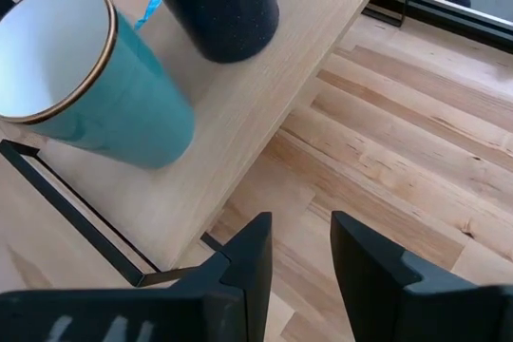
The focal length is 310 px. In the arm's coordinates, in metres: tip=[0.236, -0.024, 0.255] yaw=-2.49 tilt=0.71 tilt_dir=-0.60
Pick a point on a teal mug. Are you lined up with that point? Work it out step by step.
Teal mug: pixel (72, 81)
Going straight down, the gripper lands at: (345, 255)
Error right in the picture ≈ -0.123 m
Error up in the picture ≈ 0.080 m
Picture right, in the arm's axes = (cos(yaw), sin(yaw)) = (cos(-2.49), sin(-2.49)) = (-0.795, -0.606)
Picture up, in the arm's axes = (-sin(yaw), cos(yaw)) = (0.606, -0.795)
Move = error right × picture right + error up × picture up = -0.123 × (-0.795, -0.606) + 0.080 × (0.606, -0.795) = (0.146, 0.011) m
New position = tip + move = (0.236, -0.024) + (0.146, 0.011) = (0.382, -0.013) m
Distance to move = √(0.146² + 0.011²) = 0.146 m
Lined up (within 0.02 m)? 0.146 ≥ 0.02, so no
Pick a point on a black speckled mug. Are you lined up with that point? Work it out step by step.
Black speckled mug: pixel (230, 27)
Going straight down, the gripper lands at: (345, 255)
Error right in the picture ≈ -0.067 m
Error up in the picture ≈ 0.166 m
Picture right, in the arm's axes = (cos(yaw), sin(yaw)) = (cos(-2.49), sin(-2.49)) = (-0.795, -0.606)
Picture up, in the arm's axes = (-sin(yaw), cos(yaw)) = (0.606, -0.795)
Move = error right × picture right + error up × picture up = -0.067 × (-0.795, -0.606) + 0.166 × (0.606, -0.795) = (0.154, -0.091) m
New position = tip + move = (0.236, -0.024) + (0.154, -0.091) = (0.390, -0.115) m
Distance to move = √(0.154² + (-0.091)²) = 0.179 m
Lined up (within 0.02 m)? 0.179 ≥ 0.02, so no
